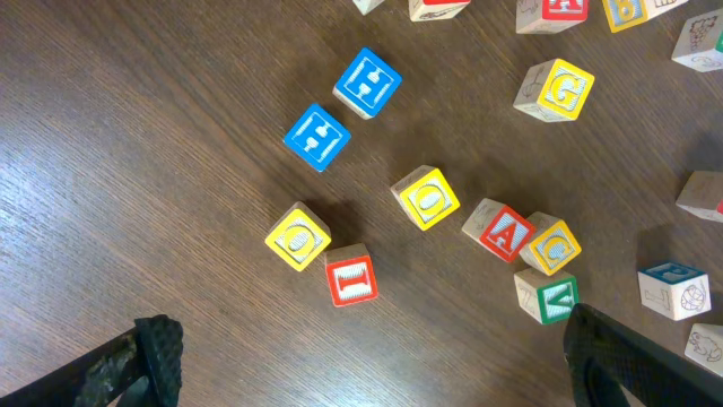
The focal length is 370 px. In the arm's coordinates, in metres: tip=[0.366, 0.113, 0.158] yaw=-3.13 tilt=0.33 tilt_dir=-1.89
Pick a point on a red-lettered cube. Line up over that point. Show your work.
Red-lettered cube: pixel (495, 225)
Spot straight below the gripper: (333, 218)
Offset right in the image ≈ 0.106 m
Offset up in the image ≈ 0.000 m
Image right, in the arm's axes = (cos(yaw), sin(yaw)) = (cos(-3.13), sin(-3.13)) = (-1.000, -0.012)
Image up, in the arm's axes = (-sin(yaw), cos(yaw)) = (0.012, -1.000)
Move = offset right * image right + offset up * image up = 0.106 * (-1.000, -0.012) + 0.000 * (0.012, -1.000) = (-0.106, -0.001) m
Goal = tip + move = (0.366, 0.113) + (-0.106, -0.001) = (0.260, 0.112) m
Length of the move = sqrt((-0.106)^2 + (-0.001)^2) = 0.106 m
Lined up before moving (within 0.02 m)? 0.106 >= 0.02, so no
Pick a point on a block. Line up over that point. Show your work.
Block: pixel (299, 235)
Spot straight below the gripper: (333, 218)
Offset right in the image ≈ -0.022 m
Offset up in the image ≈ -0.006 m
Image right, in the arm's axes = (cos(yaw), sin(yaw)) = (cos(-3.13), sin(-3.13)) = (-1.000, -0.012)
Image up, in the arm's axes = (-sin(yaw), cos(yaw)) = (0.012, -1.000)
Move = offset right * image right + offset up * image up = -0.022 * (-1.000, -0.012) + (-0.006) * (0.012, -1.000) = (0.022, 0.006) m
Goal = tip + move = (0.366, 0.113) + (0.022, 0.006) = (0.388, 0.119) m
Length of the move = sqrt(0.022^2 + 0.006^2) = 0.023 m
Lined up before moving (within 0.02 m)? 0.023 >= 0.02, so no
